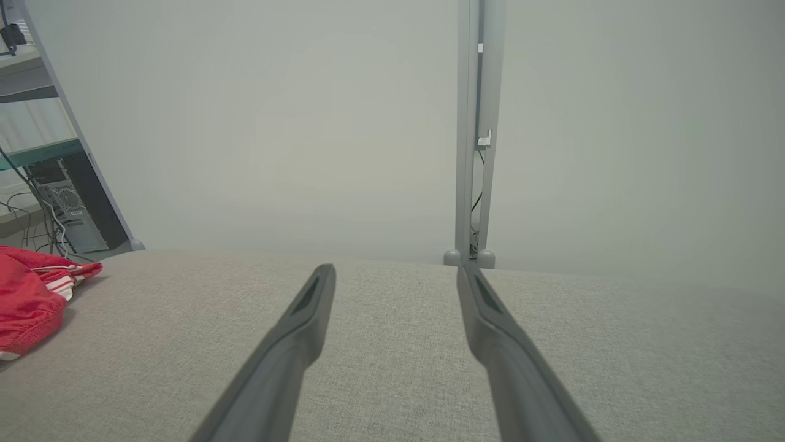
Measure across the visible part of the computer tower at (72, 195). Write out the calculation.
True size ≈ 43.2 cm
Endpoints: (54, 159), (100, 250)
Size in the image = √((100 - 54)² + (250 - 159)²) = 102 px
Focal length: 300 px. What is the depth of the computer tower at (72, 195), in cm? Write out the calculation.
Distance from the camera = focal length × true size / size in the image = 300 × 43.2 / 102 = 127.1 cm
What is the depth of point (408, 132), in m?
0.596
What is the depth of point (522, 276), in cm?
38.6
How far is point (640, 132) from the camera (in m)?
0.503
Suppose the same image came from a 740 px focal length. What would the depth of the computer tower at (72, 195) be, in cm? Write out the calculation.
Distance from the camera = focal length × true size / size in the image = 740 × 43.2 / 102 = 313.4 cm
